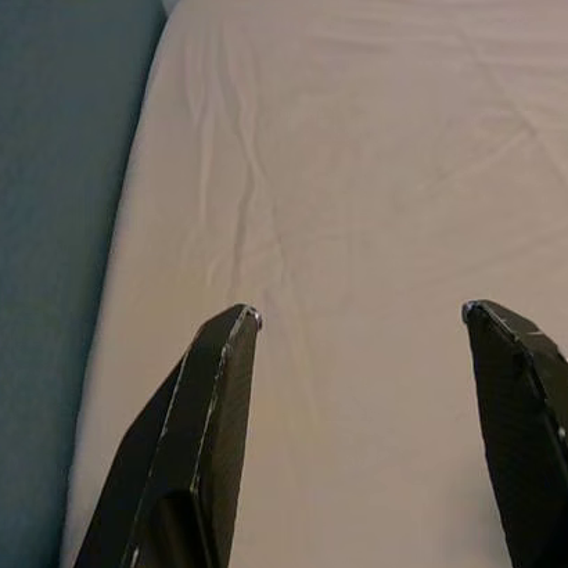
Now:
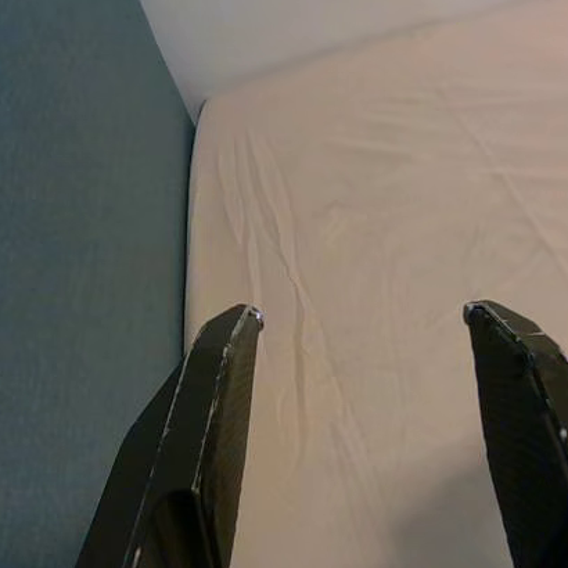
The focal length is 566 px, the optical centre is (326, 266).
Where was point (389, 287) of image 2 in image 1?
[356, 166]
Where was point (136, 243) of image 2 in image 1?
[74, 86]
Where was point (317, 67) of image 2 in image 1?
out of view
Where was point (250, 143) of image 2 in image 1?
[222, 35]
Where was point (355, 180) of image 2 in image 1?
[331, 71]
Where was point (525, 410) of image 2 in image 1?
on the gripper
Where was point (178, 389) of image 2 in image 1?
on the gripper
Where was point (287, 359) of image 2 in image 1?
[233, 229]
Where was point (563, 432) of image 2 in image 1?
on the gripper
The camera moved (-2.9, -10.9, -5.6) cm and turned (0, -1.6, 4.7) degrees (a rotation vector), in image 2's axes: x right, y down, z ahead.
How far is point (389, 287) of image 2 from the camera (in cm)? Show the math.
In image 1: (356, 166)
Lens distortion: small
With the camera's turn undone = (356, 166) rotated by (0, 1.6, -4.7) degrees = (364, 163)
Parallax in y = 163 - 287 = -124 px
Pixels from centre = 163 - 266 = -103 px
Depth = (focal length * move down - pixels from centre * move ahead) / parallax = (566 * (-10.9) - (-103) * (-5.6)) / (-124) = (-6169.4 - 576.8) / (-124) = -6746.2 / (-124) = 54.4 cm
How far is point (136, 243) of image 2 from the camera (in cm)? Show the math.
In image 1: (74, 86)
Lens distortion: small
With the camera's turn undone = (74, 86) rotated by (0, 1.6, -4.7) degrees = (79, 109)
Parallax in y = 109 - 243 = -134 px
Pixels from centre = 109 - 266 = -157 px
Depth = (focal length * move down - pixels from centre * move ahead) / parallax = (566 * (-10.9) - (-157) * (-5.6)) / (-134) = (-6169.4 - 879.2) / (-134) = -7048.6 / (-134) = 52.6 cm
